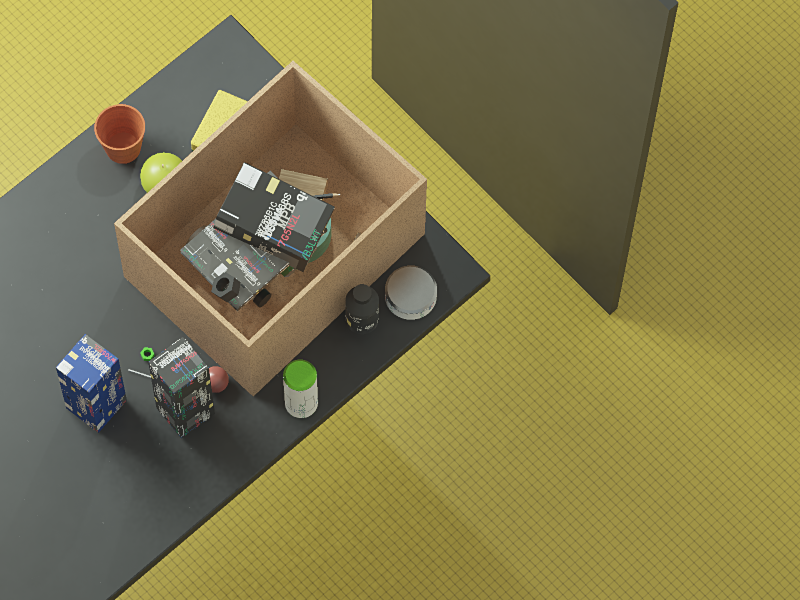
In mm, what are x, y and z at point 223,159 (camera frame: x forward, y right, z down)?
(5120, -287, -228)

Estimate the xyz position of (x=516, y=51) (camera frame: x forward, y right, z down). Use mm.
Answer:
(5396, 200, -426)

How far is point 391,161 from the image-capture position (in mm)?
5040

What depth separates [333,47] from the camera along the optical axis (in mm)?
6132

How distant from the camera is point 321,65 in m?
6.118

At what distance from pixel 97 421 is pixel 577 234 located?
3.756ft

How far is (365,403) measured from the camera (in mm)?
5856

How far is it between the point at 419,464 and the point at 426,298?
75.6 cm

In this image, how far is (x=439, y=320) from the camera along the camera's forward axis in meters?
5.154

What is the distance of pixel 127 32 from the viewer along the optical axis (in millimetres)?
6140

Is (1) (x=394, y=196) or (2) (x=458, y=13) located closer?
(1) (x=394, y=196)

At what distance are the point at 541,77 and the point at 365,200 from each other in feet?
1.324

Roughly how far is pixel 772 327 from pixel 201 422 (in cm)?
133.9

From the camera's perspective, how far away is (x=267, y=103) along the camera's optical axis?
509.6cm

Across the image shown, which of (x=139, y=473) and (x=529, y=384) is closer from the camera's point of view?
(x=139, y=473)

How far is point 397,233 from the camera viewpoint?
5.079m

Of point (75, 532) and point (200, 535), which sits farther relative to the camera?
point (200, 535)

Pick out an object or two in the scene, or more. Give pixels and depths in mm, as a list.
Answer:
- ball (218, 379): 5058 mm
- can (410, 292): 5124 mm
